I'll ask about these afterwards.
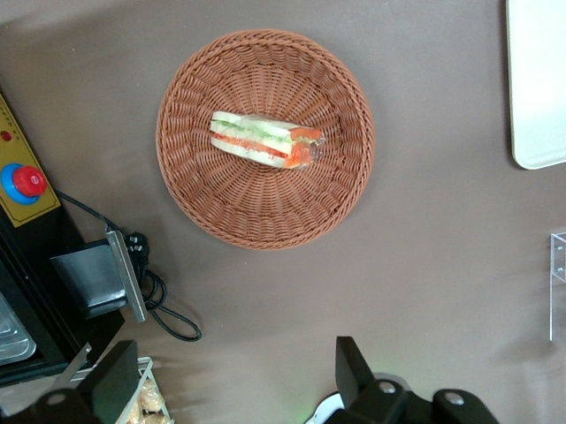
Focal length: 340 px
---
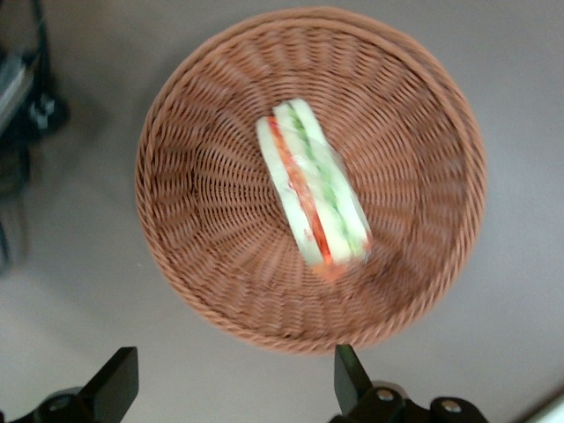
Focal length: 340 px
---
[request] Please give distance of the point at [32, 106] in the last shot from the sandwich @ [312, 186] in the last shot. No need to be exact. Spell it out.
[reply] Two hundred fifty-six millimetres.
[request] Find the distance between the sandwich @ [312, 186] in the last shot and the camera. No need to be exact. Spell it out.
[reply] Two hundred thirty-eight millimetres.
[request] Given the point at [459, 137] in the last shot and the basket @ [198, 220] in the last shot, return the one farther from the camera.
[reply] The basket @ [198, 220] in the last shot.
